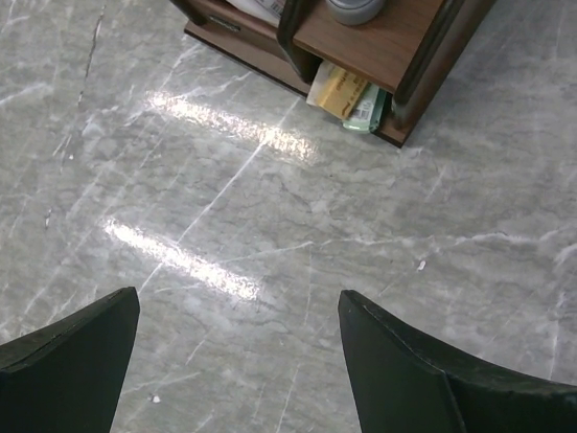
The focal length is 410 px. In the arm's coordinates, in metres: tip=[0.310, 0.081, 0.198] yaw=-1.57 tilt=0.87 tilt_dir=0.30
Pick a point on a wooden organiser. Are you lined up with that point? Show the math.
Wooden organiser: at (406, 50)
Going straight down, the gripper lands at: (323, 258)
Gap right in the image ≈ 0.058 m
Gap up in the image ≈ 0.118 m
Image right, in the arm's axes = (cos(yaw), sin(yaw)) = (cos(-1.57), sin(-1.57)) = (0.001, -1.000)
Image up, in the arm's axes = (-sin(yaw), cos(yaw)) = (1.000, 0.001)
Move = gap right × image right + gap up × image up = 0.058 × (0.001, -1.000) + 0.118 × (1.000, 0.001) = (0.118, -0.058) m
Target = tip + move = (0.310, 0.081) + (0.118, -0.058) = (0.428, 0.023) m
Distance to move = √(0.118² + (-0.058)²) = 0.131 m
Lined up (within 0.02 m)? 0.131 ≥ 0.02, so no
